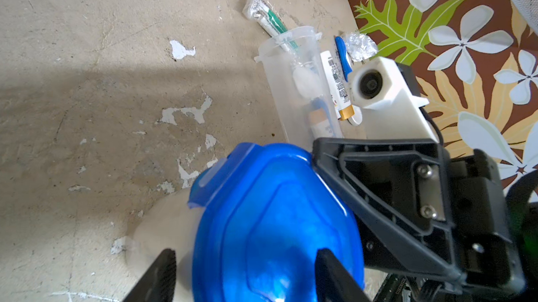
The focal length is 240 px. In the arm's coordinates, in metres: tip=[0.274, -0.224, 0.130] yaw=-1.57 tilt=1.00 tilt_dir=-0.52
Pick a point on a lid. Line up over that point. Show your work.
Lid: at (272, 216)
Spot straight below the gripper: (248, 263)
Gap right in the image ≈ 0.006 m
Gap up in the image ≈ 0.016 m
Image right, in the arm's axes = (cos(yaw), sin(yaw)) = (cos(-1.57), sin(-1.57)) = (0.001, -1.000)
Image up, in the arm's axes = (-sin(yaw), cos(yaw)) = (1.000, 0.001)
Move = gap right × image right + gap up × image up = 0.006 × (0.001, -1.000) + 0.016 × (1.000, 0.001) = (0.016, -0.006) m
Goal = tip + move = (0.274, -0.224) + (0.016, -0.006) = (0.290, -0.230) m
Length of the move = √(0.016² + (-0.006)²) = 0.017 m
Lined up already (within 0.02 m)? 0.017 < 0.02, so yes
